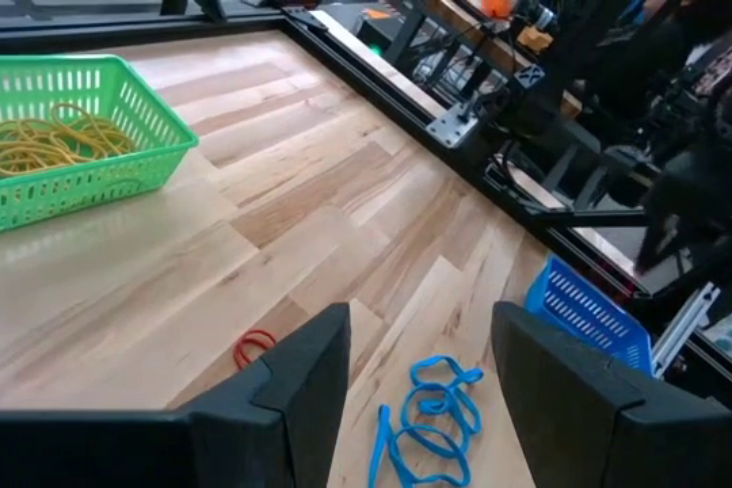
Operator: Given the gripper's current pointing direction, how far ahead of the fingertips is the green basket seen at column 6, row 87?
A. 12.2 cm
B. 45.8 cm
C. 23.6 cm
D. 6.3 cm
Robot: C.
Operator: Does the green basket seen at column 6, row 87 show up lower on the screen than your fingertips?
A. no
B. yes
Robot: A.
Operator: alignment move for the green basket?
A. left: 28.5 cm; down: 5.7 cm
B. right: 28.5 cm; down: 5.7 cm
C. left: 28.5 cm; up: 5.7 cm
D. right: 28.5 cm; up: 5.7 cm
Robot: C.
